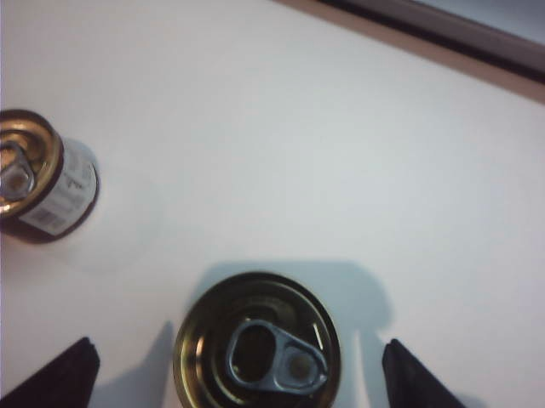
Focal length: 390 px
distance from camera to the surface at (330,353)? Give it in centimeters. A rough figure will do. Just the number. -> 12
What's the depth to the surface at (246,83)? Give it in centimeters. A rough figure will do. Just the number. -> 22
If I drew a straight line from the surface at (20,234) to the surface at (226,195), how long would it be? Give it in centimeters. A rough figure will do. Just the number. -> 10
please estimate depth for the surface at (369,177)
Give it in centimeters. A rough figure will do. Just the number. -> 19
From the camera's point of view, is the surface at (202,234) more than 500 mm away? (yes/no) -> No.
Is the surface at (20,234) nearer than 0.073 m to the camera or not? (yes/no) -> No.
